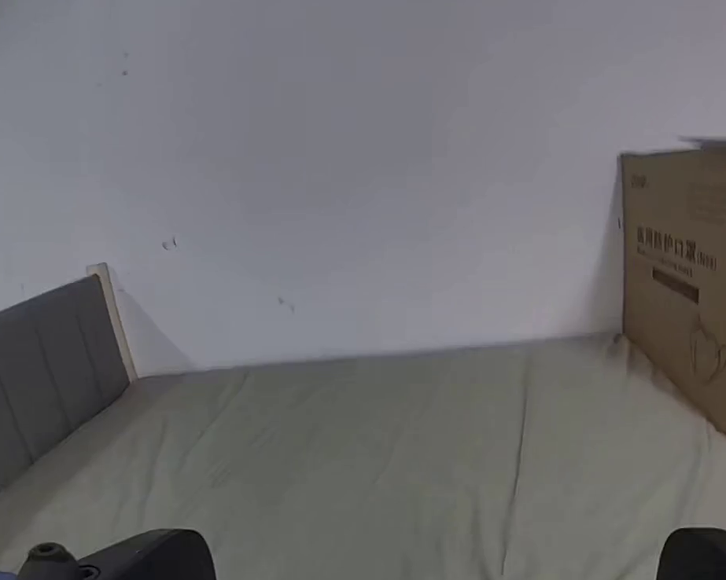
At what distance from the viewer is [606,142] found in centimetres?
100.2

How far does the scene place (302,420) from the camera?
891mm

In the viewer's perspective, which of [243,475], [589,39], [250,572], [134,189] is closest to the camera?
[250,572]

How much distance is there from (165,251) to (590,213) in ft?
3.904

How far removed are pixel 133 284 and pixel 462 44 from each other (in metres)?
1.156

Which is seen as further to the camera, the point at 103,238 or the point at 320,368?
the point at 103,238

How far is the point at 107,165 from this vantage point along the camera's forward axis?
1.219 meters

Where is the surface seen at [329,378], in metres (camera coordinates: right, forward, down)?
(-0.086, 1.091, 0.217)

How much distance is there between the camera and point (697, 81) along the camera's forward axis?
0.901 m

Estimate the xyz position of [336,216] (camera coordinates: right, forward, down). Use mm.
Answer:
(-72, 1159, -191)

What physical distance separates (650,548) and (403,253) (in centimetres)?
89.2

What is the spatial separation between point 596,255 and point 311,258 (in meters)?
0.764

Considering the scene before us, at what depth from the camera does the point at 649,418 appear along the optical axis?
66.4cm

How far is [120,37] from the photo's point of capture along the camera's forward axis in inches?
44.22

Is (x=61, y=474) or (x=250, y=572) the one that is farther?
(x=61, y=474)

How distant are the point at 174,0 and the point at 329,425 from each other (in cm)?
124.1

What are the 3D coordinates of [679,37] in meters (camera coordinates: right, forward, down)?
(0.815, 0.879, -0.720)

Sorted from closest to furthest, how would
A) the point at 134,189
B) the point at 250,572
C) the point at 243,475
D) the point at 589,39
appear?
1. the point at 250,572
2. the point at 243,475
3. the point at 589,39
4. the point at 134,189

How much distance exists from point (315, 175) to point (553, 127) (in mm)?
619

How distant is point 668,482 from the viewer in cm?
49.4

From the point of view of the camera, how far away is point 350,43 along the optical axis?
1049 mm

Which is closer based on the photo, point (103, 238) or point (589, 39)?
point (589, 39)

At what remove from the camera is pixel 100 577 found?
2.29 inches
